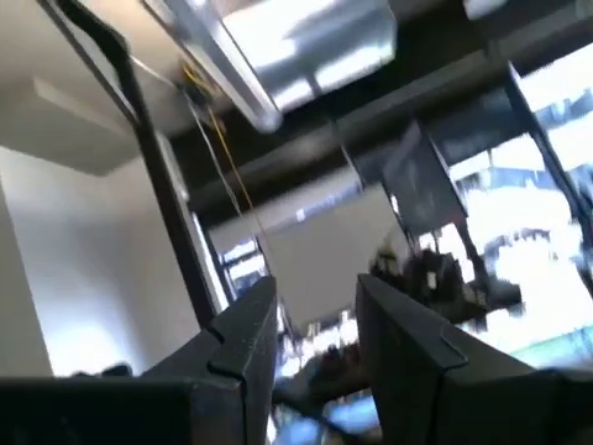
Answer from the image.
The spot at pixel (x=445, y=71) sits 3.281 m from the camera.
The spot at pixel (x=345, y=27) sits 2.786 m from the camera.
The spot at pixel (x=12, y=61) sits 2.410 m from the camera.
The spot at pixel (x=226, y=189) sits 3.956 m from the camera.
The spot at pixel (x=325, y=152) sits 3.647 m from the camera.
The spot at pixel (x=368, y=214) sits 3.502 m from the camera.
